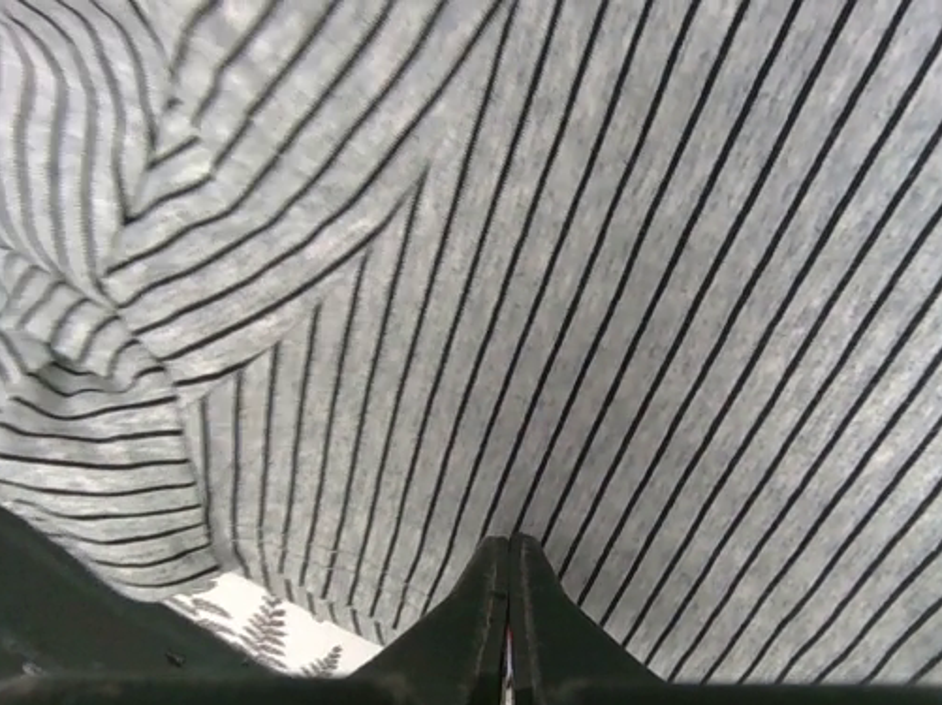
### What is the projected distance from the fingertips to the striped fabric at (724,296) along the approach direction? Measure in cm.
Looks like 1.5 centimeters.

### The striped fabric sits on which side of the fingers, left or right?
Confirmed: right.

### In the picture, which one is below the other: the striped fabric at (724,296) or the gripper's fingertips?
The gripper's fingertips appear below the striped fabric at (724,296) in the picture.

